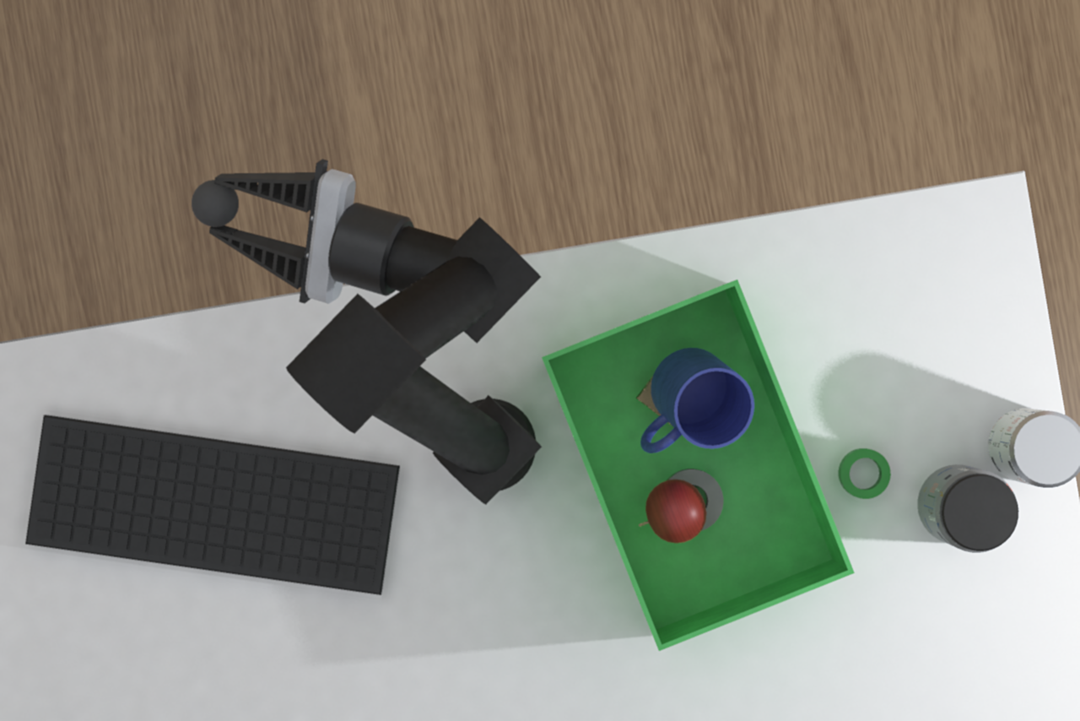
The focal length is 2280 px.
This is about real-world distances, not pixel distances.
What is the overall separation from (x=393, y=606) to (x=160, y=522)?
24.6cm

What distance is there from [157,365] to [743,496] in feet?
1.97

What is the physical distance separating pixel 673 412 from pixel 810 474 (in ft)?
0.47

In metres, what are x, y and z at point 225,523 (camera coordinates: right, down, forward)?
(-0.312, 0.161, 2.267)

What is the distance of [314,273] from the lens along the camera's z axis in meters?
1.90

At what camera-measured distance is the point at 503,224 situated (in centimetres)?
317.2

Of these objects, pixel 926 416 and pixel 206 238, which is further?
pixel 206 238

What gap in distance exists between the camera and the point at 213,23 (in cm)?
317.1

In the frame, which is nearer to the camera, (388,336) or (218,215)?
(388,336)

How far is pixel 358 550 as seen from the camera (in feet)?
7.44

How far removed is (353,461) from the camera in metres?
2.27

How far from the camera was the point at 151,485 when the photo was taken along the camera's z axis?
2.27 m

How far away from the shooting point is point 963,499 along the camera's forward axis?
2156mm

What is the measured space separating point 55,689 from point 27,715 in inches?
1.51

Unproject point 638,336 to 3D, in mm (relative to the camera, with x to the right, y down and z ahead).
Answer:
(98, -24, 2280)

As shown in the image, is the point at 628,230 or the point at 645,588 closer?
the point at 645,588

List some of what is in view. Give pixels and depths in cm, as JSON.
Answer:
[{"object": "keyboard", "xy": [213, 504], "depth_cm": 227.0}, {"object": "ball", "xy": [214, 204], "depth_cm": 190.6}]

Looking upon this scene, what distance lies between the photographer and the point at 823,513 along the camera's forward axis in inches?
86.18
